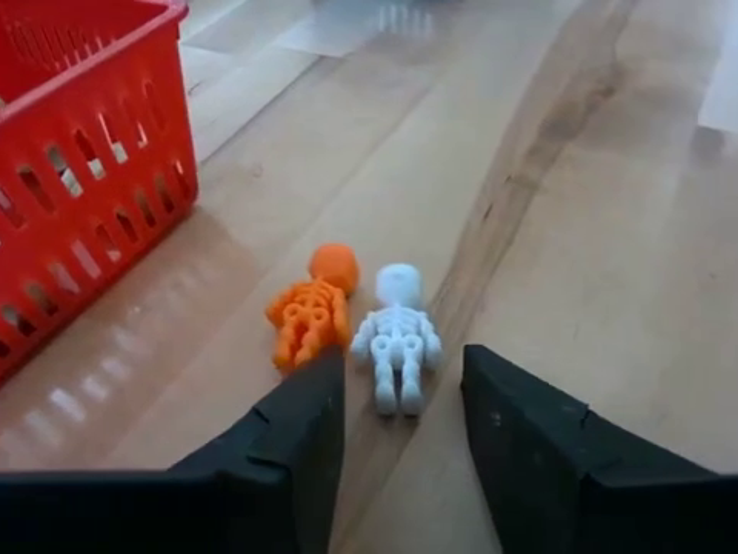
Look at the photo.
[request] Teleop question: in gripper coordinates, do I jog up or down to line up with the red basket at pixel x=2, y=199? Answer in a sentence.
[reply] Go up.
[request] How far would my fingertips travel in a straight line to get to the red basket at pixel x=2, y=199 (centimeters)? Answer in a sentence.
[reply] It measures 9.4 centimeters.
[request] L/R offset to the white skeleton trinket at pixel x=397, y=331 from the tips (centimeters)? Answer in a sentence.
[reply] It comes to 0.2 centimeters left.
